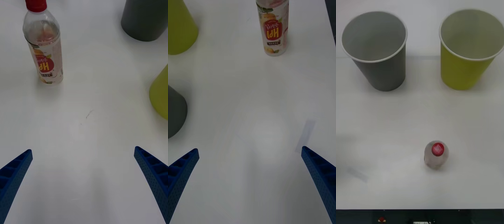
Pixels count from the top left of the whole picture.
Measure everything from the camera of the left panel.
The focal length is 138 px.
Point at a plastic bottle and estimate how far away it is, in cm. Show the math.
Pixel: (45, 45)
Opposite edges: (27, 42), (60, 40)
Apparent span = sqrt((60 - 27)**2 + (42 - 40)**2) = 33 px
Real span ~ 6.0 cm
Depth = focal length * real span / apparent span = 138 * 6.0 / 33 = 25.1 cm
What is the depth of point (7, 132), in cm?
31.3
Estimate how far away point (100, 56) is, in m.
0.43
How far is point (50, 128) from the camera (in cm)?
33.3
